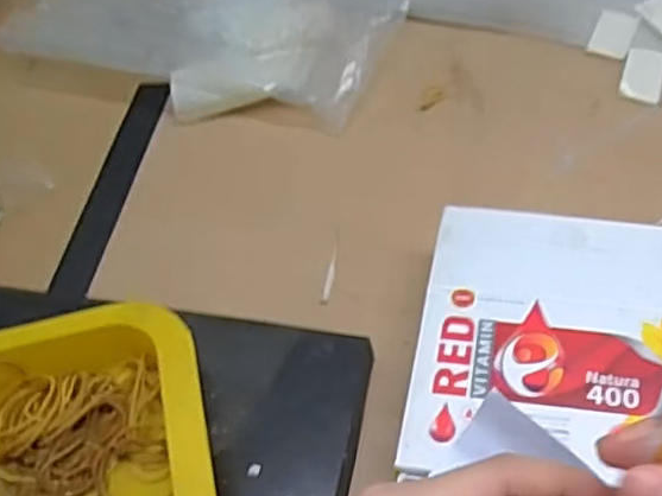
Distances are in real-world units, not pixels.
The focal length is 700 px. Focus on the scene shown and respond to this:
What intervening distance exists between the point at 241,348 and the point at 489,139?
24.4cm

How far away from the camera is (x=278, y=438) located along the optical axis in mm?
374

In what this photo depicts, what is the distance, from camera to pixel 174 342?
1.219 ft

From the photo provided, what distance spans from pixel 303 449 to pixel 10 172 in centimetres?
29.5

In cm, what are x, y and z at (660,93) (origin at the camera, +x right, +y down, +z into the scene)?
(25.1, -11.6, 52.4)

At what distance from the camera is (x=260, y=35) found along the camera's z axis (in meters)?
0.555

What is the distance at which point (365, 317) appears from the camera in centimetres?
44.5

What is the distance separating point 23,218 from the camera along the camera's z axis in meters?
0.512

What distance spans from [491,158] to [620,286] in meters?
0.176

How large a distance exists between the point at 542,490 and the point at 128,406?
0.237m

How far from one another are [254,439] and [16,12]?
43.1 cm

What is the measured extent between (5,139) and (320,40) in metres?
0.228

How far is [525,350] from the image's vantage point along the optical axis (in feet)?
1.134

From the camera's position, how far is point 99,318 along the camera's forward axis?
38.5 centimetres

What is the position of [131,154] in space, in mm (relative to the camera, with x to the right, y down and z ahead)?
(-133, -60, 538)

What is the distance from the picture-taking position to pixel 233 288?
1.504 ft

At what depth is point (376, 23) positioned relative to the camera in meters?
0.560

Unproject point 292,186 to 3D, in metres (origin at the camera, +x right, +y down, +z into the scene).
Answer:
(-0.022, -0.038, 0.503)
